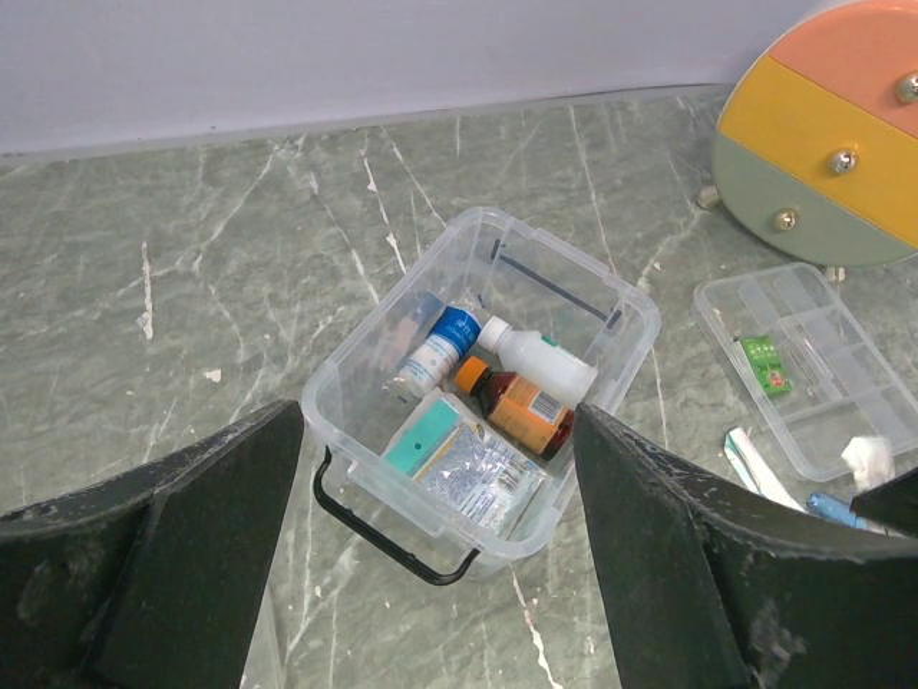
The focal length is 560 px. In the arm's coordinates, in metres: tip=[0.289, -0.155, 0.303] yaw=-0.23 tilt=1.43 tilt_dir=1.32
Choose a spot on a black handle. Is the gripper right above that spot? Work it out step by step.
Black handle: pixel (406, 559)
Where the gripper would land: (393, 591)
Offset right in the image: about 0.003 m
Offset up in the image: about 0.008 m
Image right, in the arm's axes = (cos(yaw), sin(yaw)) = (cos(-0.23), sin(-0.23)) = (0.974, -0.228)
Image up, in the arm's axes = (-sin(yaw), cos(yaw)) = (0.228, 0.974)
Move = offset right * image right + offset up * image up = 0.003 * (0.974, -0.228) + 0.008 * (0.228, 0.974) = (0.005, 0.007) m
New position = tip + move = (0.289, -0.155) + (0.005, 0.007) = (0.294, -0.148) m
Distance to move = sqrt(0.005^2 + 0.007^2) = 0.009 m
Lined up (within 0.02 m)? 0.009 < 0.02, so yes
